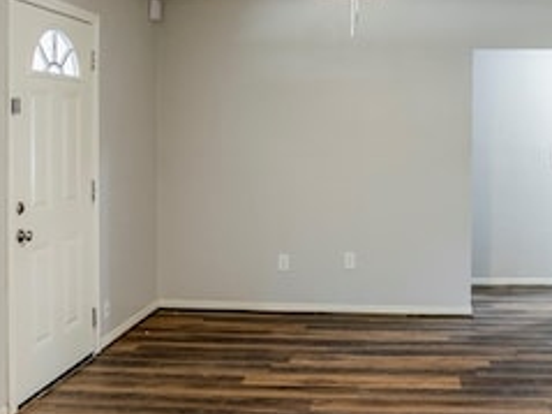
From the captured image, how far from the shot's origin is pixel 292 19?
495cm

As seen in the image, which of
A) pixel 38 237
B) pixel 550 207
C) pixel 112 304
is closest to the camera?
pixel 38 237

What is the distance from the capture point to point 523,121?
5.57m

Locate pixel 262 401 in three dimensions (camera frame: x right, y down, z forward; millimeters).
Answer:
(-36, 997, 3559)

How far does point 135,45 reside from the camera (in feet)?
15.7

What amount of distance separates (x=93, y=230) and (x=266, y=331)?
4.46 ft

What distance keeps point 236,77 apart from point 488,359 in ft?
9.10

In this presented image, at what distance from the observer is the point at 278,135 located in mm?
5092

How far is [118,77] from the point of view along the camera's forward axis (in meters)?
4.56

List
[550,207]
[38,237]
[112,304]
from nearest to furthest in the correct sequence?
[38,237], [112,304], [550,207]

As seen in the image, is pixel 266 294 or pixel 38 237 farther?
pixel 266 294

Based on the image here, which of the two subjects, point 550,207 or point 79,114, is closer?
point 79,114

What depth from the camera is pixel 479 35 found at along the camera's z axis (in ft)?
15.4

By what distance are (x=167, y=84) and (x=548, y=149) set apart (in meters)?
3.34

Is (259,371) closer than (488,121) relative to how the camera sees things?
Yes

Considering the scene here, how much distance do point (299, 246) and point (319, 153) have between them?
2.42ft

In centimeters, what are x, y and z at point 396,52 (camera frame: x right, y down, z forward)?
(94, -120, 483)

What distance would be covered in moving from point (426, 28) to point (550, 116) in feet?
5.37

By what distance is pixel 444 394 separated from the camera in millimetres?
3495

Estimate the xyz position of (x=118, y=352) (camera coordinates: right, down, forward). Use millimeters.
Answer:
(-934, 893, 4431)

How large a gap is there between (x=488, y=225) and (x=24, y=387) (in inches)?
153

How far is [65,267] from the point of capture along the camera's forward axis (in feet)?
13.2

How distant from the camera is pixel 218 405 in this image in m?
3.54
